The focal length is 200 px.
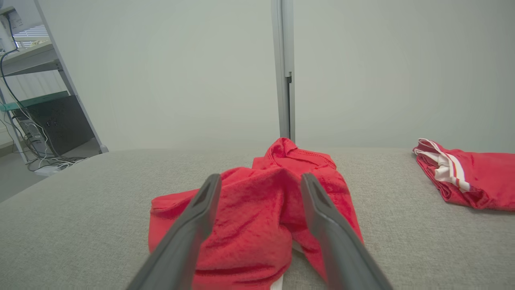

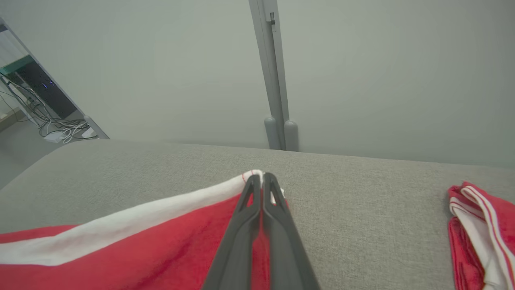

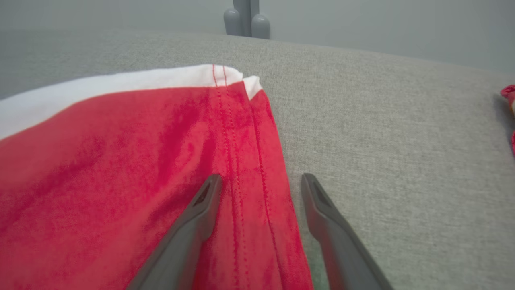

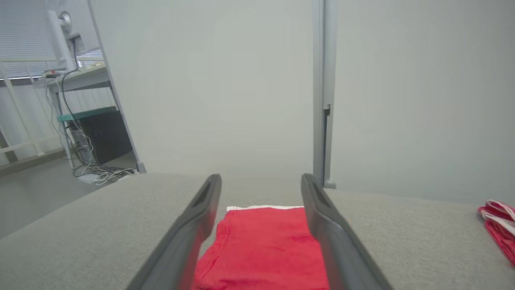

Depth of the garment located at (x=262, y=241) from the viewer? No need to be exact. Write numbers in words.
Twenty-three centimetres
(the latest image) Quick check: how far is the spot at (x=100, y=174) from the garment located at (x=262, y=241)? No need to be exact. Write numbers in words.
One hundred eighty-one centimetres
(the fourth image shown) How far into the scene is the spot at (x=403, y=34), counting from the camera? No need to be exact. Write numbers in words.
Forty-eight centimetres
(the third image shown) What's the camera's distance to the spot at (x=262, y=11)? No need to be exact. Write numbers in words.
Forty-one centimetres
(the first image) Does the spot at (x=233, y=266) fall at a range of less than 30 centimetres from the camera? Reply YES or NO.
YES
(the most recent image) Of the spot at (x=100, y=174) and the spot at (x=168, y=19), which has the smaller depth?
The spot at (x=168, y=19)
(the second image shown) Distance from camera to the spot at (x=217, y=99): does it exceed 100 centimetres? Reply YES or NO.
NO
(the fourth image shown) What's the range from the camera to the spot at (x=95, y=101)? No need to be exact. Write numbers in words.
Two hundred twenty-six centimetres
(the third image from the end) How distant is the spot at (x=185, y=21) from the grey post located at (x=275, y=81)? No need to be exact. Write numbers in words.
Twenty-seven centimetres
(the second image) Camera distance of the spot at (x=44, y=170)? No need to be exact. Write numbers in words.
Forty-two centimetres
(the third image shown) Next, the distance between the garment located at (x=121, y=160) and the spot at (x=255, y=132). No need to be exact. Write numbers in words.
Seven centimetres
